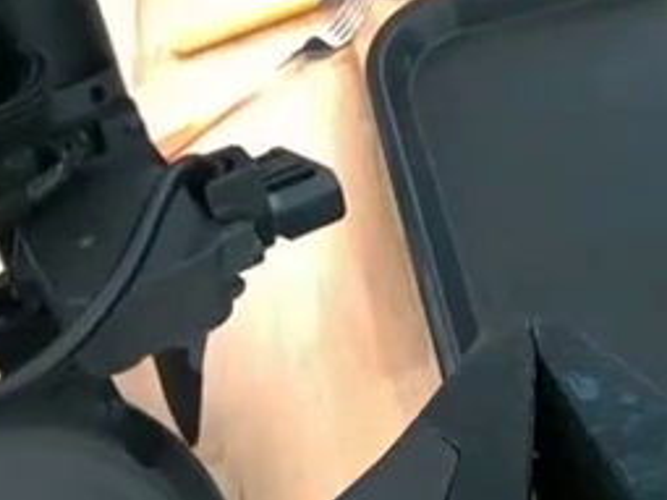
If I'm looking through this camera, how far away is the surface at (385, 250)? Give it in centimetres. That's 42.9 cm.
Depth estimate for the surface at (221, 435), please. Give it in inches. The camera is 15.4 in from the surface at (221, 435).
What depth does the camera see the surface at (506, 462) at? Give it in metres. Around 0.067 m.
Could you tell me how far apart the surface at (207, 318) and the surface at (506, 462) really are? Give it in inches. 8.3 in
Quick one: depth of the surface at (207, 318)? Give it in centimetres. Approximately 27.2 cm.
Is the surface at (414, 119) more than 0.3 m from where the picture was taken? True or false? true
